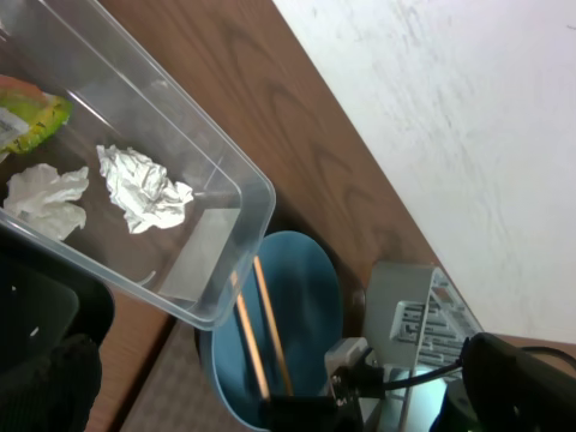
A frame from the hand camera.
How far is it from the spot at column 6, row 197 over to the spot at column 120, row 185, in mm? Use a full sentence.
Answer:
The spot at column 6, row 197 and the spot at column 120, row 185 sit about 76 millimetres from each other.
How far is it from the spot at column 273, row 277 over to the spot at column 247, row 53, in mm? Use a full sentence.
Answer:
The spot at column 273, row 277 and the spot at column 247, row 53 sit about 267 millimetres from each other.
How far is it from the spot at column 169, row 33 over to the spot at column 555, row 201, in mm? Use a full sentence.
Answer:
The spot at column 169, row 33 and the spot at column 555, row 201 sit about 604 millimetres from each other.
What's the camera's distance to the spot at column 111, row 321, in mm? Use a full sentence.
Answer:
The distance from the camera to the spot at column 111, row 321 is 298 millimetres.
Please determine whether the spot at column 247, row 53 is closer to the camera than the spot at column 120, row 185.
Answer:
no
